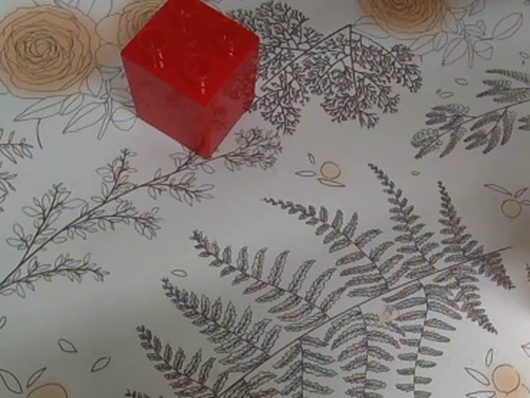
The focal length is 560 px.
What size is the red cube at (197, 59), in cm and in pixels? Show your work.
Real size ≈ 4.6 cm
Edge pixels: (156, 126), (225, 15)
Size in the image = √((225 − 156)² + (126 − 15)²) = 131 px
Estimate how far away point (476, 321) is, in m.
0.206
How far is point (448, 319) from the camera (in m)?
0.204
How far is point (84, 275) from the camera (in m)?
0.188
